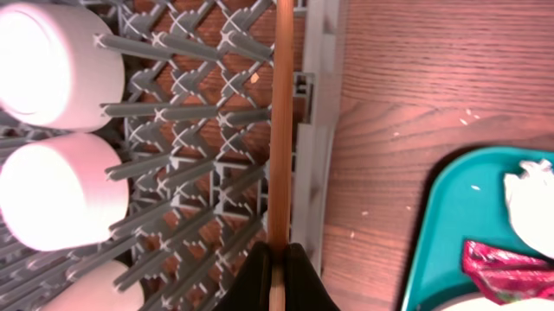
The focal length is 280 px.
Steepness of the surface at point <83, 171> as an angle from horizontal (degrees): 76
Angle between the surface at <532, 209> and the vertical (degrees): 73
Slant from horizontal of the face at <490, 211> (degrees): 5
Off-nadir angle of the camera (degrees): 19
